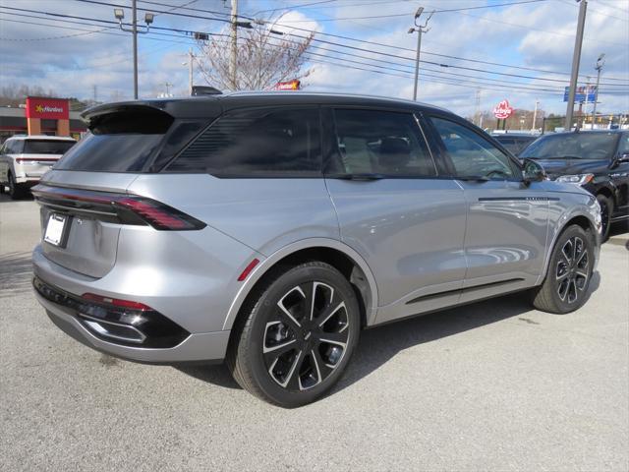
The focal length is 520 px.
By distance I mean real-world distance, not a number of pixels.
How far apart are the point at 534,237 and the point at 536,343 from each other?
0.90m

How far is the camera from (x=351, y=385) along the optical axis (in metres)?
3.40

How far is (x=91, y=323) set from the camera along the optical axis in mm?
2678

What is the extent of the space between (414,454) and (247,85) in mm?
17071

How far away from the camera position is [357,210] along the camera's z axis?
10.4ft

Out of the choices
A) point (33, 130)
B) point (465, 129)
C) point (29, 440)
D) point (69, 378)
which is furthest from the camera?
point (33, 130)

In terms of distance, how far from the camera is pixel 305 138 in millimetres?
3178

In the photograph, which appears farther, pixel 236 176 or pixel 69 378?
pixel 69 378

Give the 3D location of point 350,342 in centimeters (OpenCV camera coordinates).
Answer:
(23, 68, 328)

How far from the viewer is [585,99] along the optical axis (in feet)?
152

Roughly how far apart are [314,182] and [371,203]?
0.42 metres

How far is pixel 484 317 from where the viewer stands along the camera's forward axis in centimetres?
488

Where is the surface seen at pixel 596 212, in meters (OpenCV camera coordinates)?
(2.83, -0.23, 5.20)

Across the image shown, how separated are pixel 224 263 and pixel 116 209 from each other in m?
0.59

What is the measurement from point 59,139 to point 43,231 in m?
12.0

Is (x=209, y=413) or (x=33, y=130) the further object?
(x=33, y=130)

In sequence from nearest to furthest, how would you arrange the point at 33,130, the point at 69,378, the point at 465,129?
1. the point at 69,378
2. the point at 465,129
3. the point at 33,130

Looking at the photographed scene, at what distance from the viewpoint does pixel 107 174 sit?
2738 millimetres

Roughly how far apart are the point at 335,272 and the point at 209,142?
106cm

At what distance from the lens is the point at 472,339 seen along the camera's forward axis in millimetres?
4277

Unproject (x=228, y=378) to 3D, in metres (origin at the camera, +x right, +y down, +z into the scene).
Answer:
(-0.57, 0.95, 3.46)

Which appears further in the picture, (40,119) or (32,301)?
(40,119)

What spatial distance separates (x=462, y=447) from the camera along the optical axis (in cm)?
275
